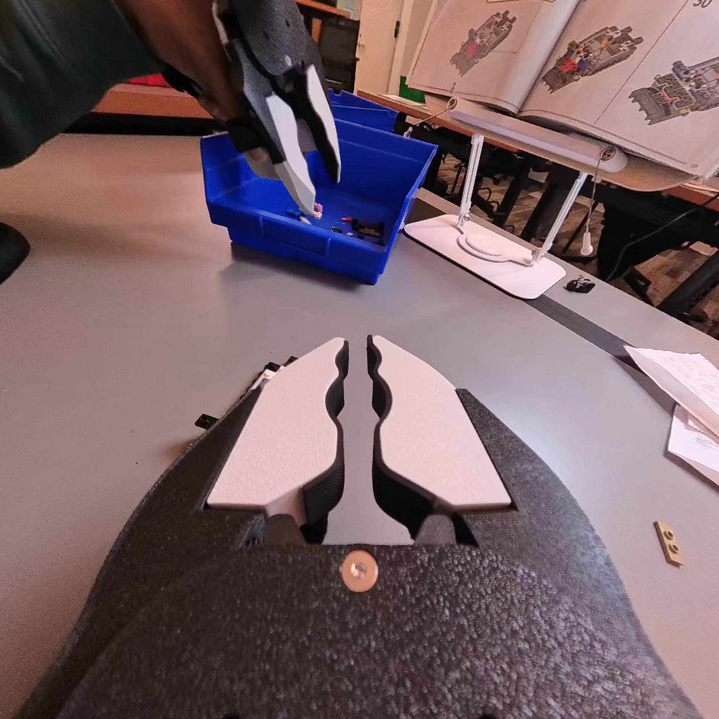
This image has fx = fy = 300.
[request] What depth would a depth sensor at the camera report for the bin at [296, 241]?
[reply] 32.3cm.
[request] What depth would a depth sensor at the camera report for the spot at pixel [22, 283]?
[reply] 26.1cm.
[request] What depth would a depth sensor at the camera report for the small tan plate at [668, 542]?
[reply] 19.4cm.
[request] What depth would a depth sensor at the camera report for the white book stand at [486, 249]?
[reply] 45.5cm.
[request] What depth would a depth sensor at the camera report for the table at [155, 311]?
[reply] 26.5cm.
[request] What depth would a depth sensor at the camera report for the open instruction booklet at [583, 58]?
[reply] 28.2cm.
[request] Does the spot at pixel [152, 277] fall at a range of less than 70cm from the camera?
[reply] Yes.
